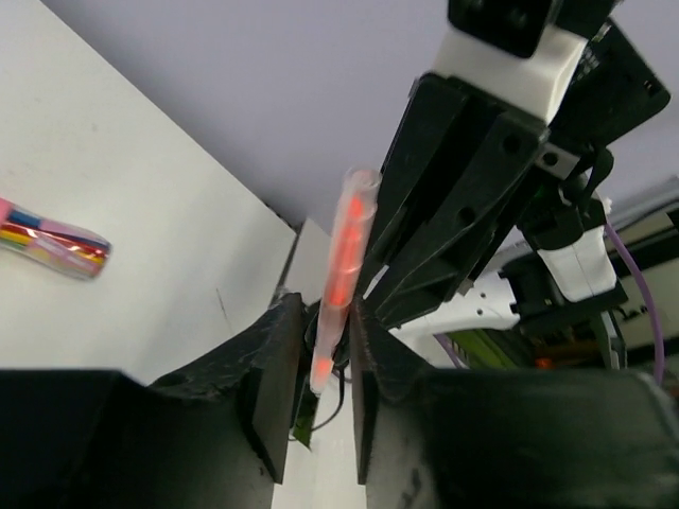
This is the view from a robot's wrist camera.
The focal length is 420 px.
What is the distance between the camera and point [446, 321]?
0.508 m

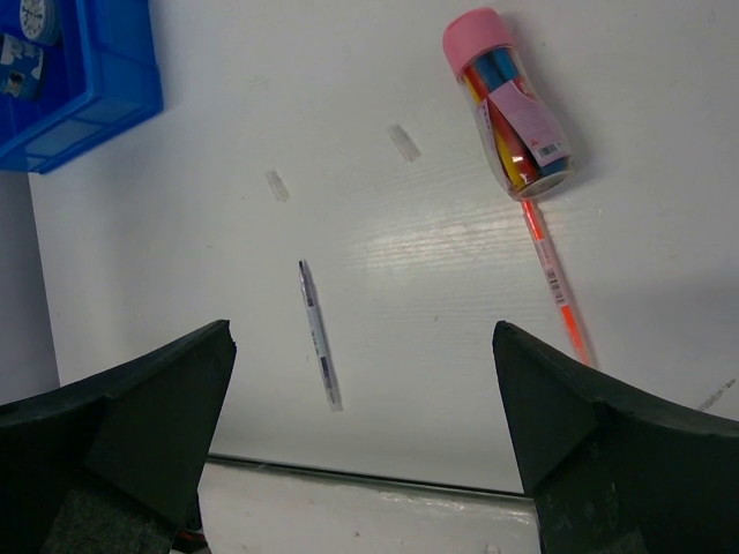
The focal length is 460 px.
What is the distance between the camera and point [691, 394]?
0.276 m

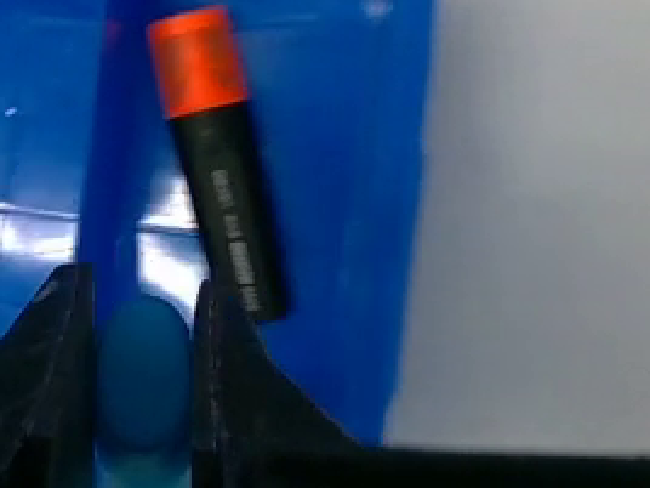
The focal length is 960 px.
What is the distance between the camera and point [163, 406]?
0.118 m

